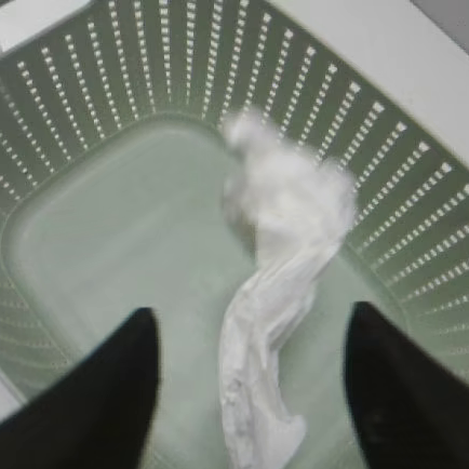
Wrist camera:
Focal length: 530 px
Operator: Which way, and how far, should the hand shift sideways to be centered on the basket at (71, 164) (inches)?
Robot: left: 3.3
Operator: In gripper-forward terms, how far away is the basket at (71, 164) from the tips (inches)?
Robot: 5.7
